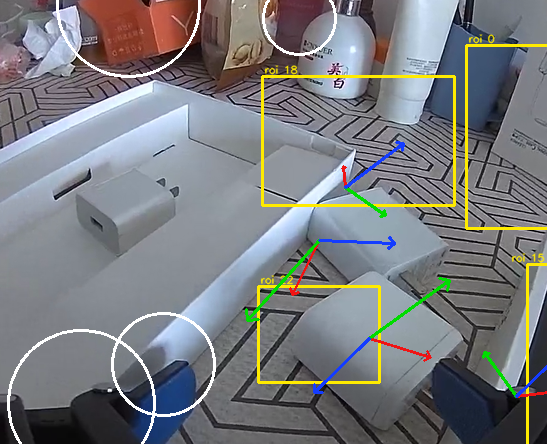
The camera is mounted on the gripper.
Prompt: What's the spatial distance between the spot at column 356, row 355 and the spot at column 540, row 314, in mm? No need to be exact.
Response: about 87 mm

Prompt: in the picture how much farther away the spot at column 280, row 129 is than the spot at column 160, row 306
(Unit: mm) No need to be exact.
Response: about 129 mm

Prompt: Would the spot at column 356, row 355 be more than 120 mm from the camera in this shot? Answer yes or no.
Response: yes

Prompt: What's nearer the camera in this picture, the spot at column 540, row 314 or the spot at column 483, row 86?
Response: the spot at column 540, row 314

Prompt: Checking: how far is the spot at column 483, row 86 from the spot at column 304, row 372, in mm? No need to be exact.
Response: about 365 mm

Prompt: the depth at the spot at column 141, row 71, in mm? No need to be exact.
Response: about 470 mm

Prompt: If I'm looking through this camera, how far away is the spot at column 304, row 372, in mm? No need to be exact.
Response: about 194 mm

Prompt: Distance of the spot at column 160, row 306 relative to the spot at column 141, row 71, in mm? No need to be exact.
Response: about 369 mm

